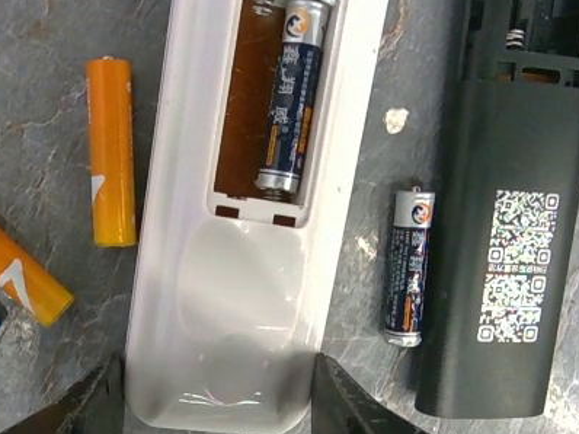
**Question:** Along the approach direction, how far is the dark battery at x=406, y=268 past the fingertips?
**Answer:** 1 in

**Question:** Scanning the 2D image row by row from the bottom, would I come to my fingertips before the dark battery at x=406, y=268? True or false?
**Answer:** true

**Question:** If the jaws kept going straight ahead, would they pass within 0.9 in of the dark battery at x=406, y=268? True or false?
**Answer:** false

